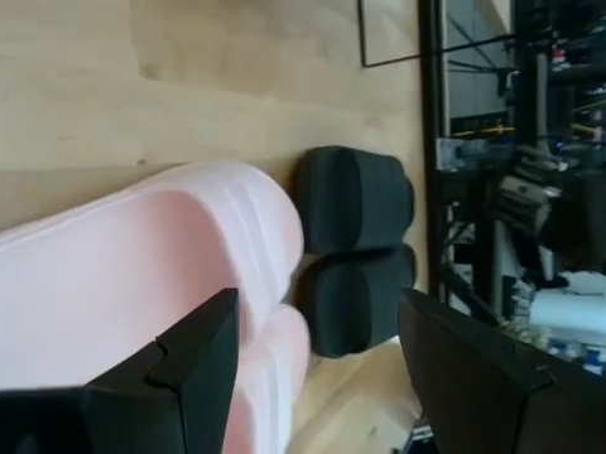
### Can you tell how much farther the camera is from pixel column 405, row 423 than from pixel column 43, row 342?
438 millimeters.

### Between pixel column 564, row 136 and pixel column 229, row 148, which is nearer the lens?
Pixel column 229, row 148.

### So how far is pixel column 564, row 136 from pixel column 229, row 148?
1063 millimeters.

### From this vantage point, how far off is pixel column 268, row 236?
223 millimeters.

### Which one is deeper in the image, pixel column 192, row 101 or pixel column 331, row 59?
Pixel column 331, row 59.

